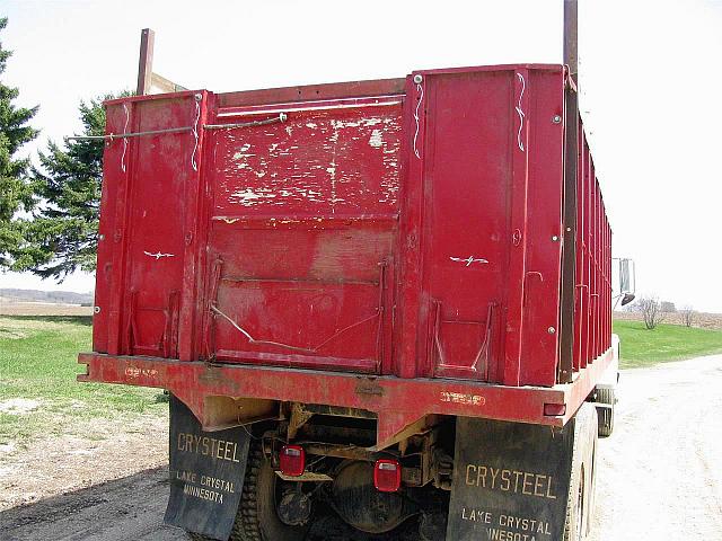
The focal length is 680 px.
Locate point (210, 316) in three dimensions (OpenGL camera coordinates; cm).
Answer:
(-92, -28, -418)

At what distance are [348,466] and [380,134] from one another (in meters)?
2.32

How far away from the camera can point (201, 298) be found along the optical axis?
4188 mm

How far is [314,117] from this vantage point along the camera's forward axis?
4.03 meters

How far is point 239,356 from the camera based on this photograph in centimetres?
409

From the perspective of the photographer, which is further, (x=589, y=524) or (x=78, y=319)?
(x=78, y=319)

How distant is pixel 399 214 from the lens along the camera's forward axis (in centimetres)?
378

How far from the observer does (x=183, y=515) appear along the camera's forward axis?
4559 millimetres

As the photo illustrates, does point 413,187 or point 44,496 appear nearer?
point 413,187

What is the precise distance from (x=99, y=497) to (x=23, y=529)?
100 cm

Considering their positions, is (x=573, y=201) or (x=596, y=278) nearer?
(x=573, y=201)

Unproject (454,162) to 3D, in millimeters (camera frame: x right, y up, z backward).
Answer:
(502, 581, -3678)

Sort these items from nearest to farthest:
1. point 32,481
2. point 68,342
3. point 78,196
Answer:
point 32,481
point 68,342
point 78,196

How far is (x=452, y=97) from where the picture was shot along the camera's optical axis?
3.71 metres

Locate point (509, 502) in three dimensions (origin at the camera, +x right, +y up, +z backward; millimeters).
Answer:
(828, -1293, -3803)

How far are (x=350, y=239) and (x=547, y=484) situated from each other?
69.1 inches

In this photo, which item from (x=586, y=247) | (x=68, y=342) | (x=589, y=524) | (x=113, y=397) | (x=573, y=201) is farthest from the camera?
(x=68, y=342)

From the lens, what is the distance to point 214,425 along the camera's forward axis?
165 inches

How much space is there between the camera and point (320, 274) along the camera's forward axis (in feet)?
13.0

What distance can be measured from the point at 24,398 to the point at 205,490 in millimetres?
8075

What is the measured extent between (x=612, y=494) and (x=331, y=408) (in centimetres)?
469

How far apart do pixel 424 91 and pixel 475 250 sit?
93 cm

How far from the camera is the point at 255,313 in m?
4.09
